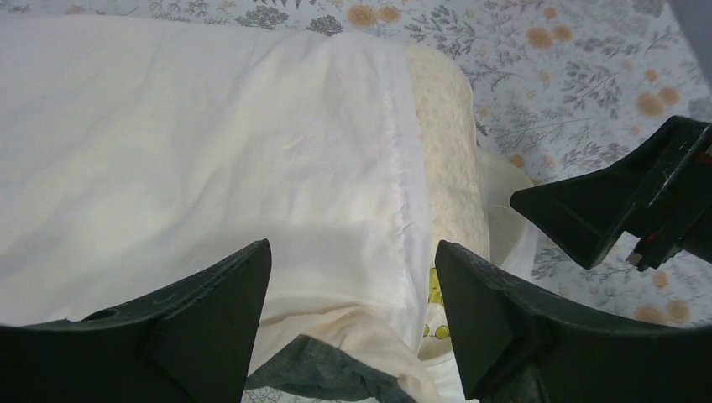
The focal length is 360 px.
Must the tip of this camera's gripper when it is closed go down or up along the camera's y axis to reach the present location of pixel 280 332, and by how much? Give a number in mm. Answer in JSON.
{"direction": "down", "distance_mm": 75}

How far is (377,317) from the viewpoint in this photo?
27.7cm

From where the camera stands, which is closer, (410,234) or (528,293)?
(528,293)

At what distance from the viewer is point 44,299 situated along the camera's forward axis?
0.268 meters

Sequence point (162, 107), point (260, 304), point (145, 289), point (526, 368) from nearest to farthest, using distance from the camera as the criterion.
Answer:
1. point (526, 368)
2. point (260, 304)
3. point (145, 289)
4. point (162, 107)

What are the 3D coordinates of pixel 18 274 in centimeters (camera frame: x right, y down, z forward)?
(-25.6, 5.2, 27.0)

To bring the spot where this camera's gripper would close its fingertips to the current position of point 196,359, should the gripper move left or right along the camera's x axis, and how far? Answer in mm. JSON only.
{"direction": "left", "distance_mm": 35}

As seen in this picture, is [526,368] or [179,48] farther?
[179,48]

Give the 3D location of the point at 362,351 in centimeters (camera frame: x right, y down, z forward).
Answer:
(0.3, 10.7, 26.3)

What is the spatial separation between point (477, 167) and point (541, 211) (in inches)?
3.57

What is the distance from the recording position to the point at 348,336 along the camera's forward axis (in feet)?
0.884

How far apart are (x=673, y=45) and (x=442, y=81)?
46.4cm

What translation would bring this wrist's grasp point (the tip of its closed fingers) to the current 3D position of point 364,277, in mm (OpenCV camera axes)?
(8, 38, 137)

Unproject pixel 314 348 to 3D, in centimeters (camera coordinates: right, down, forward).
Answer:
(-3.3, 10.9, 27.4)

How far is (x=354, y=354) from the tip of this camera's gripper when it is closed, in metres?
0.146

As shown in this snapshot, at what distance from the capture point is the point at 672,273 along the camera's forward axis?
17.14 inches

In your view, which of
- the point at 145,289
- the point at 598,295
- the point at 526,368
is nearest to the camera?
the point at 526,368

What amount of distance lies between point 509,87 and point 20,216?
21.40 inches

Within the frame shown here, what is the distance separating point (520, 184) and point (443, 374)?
267 millimetres

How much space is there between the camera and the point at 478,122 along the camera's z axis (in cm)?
46.9

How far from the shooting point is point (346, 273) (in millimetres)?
287

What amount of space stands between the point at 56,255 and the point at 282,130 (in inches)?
8.09

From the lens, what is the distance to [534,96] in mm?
490

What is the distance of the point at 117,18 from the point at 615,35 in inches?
26.04

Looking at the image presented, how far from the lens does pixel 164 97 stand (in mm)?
334

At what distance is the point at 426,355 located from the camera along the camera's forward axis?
0.274 m
